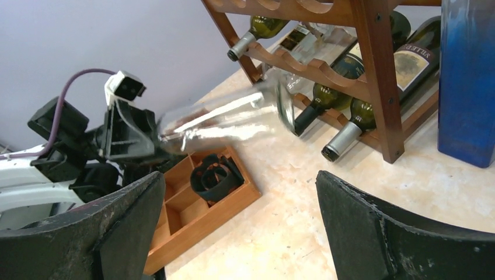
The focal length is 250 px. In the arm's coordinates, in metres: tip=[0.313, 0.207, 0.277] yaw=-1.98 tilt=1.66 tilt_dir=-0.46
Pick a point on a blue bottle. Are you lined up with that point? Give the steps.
Blue bottle: at (466, 107)
Spot straight below the gripper: below the image
Error right in the image ~ 0.203 m
Error up in the image ~ 0.130 m
Image right, in the arm's axes = (cos(yaw), sin(yaw)) = (cos(-1.98), sin(-1.98)) = (-0.398, -0.917)
Image up, in the arm's axes = (-sin(yaw), cos(yaw)) = (0.917, -0.398)
Move = error right * image right + error up * image up = 0.203 * (-0.398, -0.917) + 0.130 * (0.917, -0.398) = (0.038, -0.238) m
Target = tip + move = (0.313, 0.207) + (0.038, -0.238) = (0.351, -0.031) m
Distance to move = sqrt(0.038**2 + (-0.238)**2) = 0.241 m
Lined up (within 0.02 m)? 0.241 >= 0.02, so no
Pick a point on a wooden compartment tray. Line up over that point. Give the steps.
Wooden compartment tray: at (181, 208)
Spot straight below the gripper: below the image
Error right in the image ~ -0.271 m
Error up in the image ~ 0.190 m
Image right, in the arm's axes = (cos(yaw), sin(yaw)) = (cos(-1.98), sin(-1.98)) = (-0.398, -0.917)
Image up, in the arm's axes = (-sin(yaw), cos(yaw)) = (0.917, -0.398)
Move = error right * image right + error up * image up = -0.271 * (-0.398, -0.917) + 0.190 * (0.917, -0.398) = (0.282, 0.173) m
Target = tip + move = (0.313, 0.207) + (0.282, 0.173) = (0.595, 0.380) m
Distance to move = sqrt(0.282**2 + 0.173**2) = 0.331 m
Already lined up (within 0.02 m)? 0.331 >= 0.02, so no
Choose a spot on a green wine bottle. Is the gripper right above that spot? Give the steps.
Green wine bottle: at (417, 56)
Spot straight below the gripper: below the image
Error right in the image ~ 0.217 m
Error up in the image ~ 0.273 m
Image right, in the arm's axes = (cos(yaw), sin(yaw)) = (cos(-1.98), sin(-1.98)) = (-0.398, -0.917)
Image up, in the arm's axes = (-sin(yaw), cos(yaw)) = (0.917, -0.398)
Move = error right * image right + error up * image up = 0.217 * (-0.398, -0.917) + 0.273 * (0.917, -0.398) = (0.164, -0.308) m
Target = tip + move = (0.313, 0.207) + (0.164, -0.308) = (0.477, -0.101) m
Distance to move = sqrt(0.164**2 + (-0.308)**2) = 0.349 m
Lined up (within 0.02 m)? 0.349 >= 0.02, so no
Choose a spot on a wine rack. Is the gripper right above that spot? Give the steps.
Wine rack: at (363, 14)
Spot straight below the gripper: below the image
Error right in the image ~ 0.119 m
Error up in the image ~ 0.154 m
Image right, in the arm's axes = (cos(yaw), sin(yaw)) = (cos(-1.98), sin(-1.98)) = (-0.398, -0.917)
Image up, in the arm's axes = (-sin(yaw), cos(yaw)) = (0.917, -0.398)
Move = error right * image right + error up * image up = 0.119 * (-0.398, -0.917) + 0.154 * (0.917, -0.398) = (0.094, -0.170) m
Target = tip + move = (0.313, 0.207) + (0.094, -0.170) = (0.407, 0.037) m
Distance to move = sqrt(0.094**2 + (-0.170)**2) = 0.194 m
Lined up (within 0.02 m)? 0.194 >= 0.02, so no
